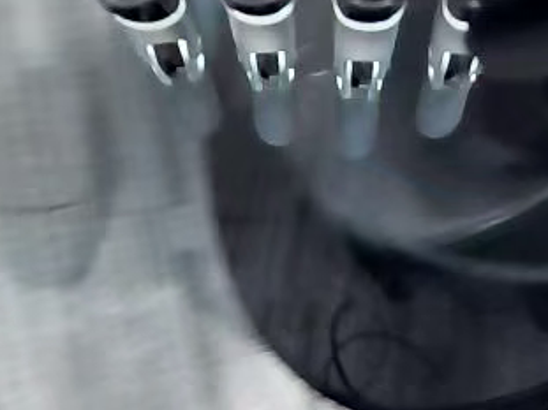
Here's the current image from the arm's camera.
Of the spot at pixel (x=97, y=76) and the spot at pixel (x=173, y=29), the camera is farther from the spot at pixel (x=97, y=76).
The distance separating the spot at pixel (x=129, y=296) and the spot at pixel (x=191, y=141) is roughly 18.7 cm.
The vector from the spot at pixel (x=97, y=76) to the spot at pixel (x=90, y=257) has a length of 18.9 cm.
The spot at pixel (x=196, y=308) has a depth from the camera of 60.6 cm.
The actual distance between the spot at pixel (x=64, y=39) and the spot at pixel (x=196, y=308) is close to 30.7 cm.
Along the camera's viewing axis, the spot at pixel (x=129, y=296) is 57.7 cm out.
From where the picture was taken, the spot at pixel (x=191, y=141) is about 63.5 cm away.
